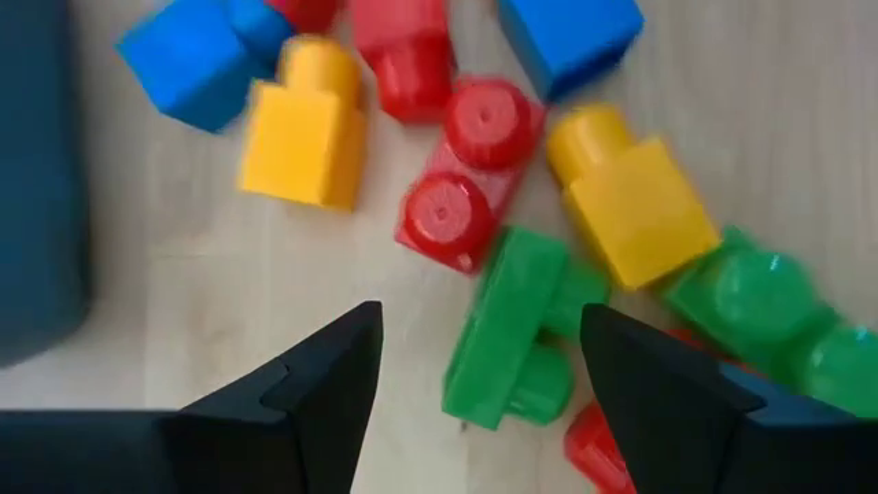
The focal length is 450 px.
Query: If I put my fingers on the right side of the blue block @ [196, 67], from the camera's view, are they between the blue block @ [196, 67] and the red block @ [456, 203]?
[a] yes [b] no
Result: [a]
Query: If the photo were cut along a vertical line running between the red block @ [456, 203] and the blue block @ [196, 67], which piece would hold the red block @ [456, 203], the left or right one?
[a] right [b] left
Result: [a]
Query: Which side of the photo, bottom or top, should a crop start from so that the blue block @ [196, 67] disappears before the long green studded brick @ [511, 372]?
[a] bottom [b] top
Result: [b]
